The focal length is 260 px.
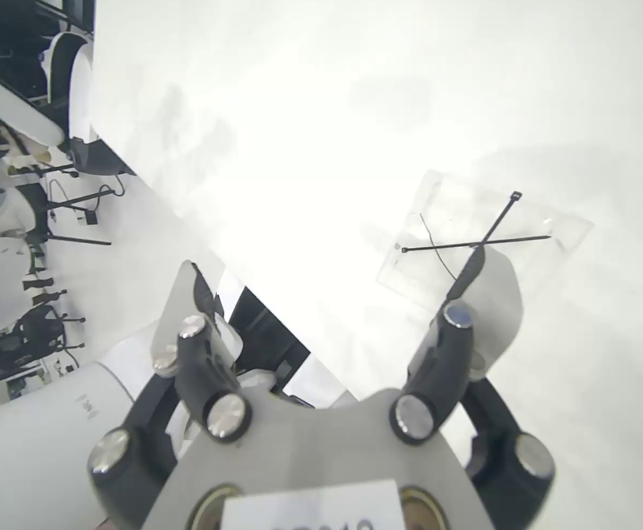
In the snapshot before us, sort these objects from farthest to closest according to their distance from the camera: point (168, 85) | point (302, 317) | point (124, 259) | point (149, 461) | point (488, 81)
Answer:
point (124, 259), point (168, 85), point (302, 317), point (488, 81), point (149, 461)

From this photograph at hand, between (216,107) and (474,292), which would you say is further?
(216,107)

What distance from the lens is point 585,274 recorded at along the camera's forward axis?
0.158 metres

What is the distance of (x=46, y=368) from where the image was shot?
3318mm

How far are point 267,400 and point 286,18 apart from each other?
1.077 feet

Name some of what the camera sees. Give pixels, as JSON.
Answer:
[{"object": "small clear plastic sheet", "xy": [568, 226]}]

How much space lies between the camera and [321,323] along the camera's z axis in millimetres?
284

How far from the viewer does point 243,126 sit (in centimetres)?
28.7

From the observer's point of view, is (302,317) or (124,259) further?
(124,259)

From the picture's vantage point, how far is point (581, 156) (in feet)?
0.482

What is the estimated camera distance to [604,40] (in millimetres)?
130

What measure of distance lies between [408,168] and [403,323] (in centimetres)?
14.1

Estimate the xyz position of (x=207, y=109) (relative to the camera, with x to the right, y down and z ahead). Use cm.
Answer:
(-15.0, -20.7, 31.3)

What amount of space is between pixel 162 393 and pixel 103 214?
2.948 meters

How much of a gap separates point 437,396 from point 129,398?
1.549ft

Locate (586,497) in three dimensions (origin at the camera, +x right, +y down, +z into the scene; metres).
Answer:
(0.199, 0.174, 0.183)

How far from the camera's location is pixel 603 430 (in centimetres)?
17.0

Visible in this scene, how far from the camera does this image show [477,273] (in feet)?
0.258
